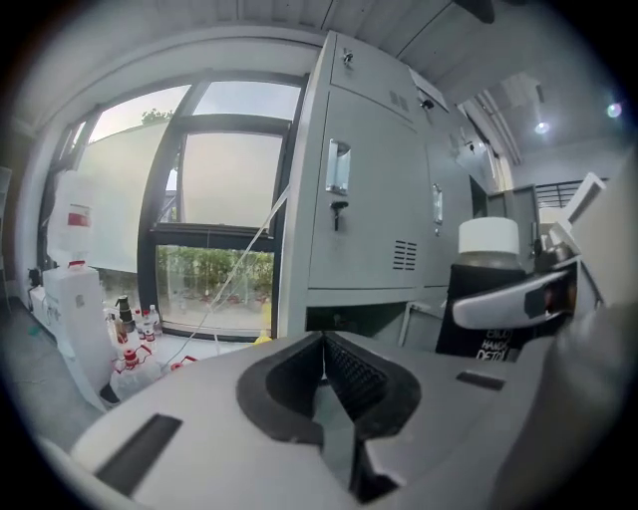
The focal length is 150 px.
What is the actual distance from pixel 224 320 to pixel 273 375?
1.06 m

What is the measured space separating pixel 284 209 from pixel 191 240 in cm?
58.3

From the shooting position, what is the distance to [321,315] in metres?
0.66

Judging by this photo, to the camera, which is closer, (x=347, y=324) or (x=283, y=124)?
(x=347, y=324)

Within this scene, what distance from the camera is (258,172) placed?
0.86m

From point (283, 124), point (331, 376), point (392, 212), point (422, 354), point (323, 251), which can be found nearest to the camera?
point (422, 354)

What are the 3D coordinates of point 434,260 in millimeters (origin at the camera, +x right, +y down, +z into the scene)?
(287, 9, 332)

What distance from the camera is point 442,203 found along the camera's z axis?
33.5 cm

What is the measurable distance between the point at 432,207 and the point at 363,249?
240 mm

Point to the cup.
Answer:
[489, 290]

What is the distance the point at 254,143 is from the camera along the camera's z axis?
32.84 inches

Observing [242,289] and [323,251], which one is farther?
[242,289]

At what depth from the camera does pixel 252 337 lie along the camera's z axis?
84.3 centimetres

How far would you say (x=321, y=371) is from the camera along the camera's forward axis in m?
0.10

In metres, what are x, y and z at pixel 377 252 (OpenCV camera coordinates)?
(0.106, -0.008, 0.276)

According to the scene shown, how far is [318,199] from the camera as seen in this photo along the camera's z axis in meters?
0.24

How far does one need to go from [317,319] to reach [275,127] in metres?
1.24

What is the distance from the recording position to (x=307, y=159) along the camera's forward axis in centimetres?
22.8
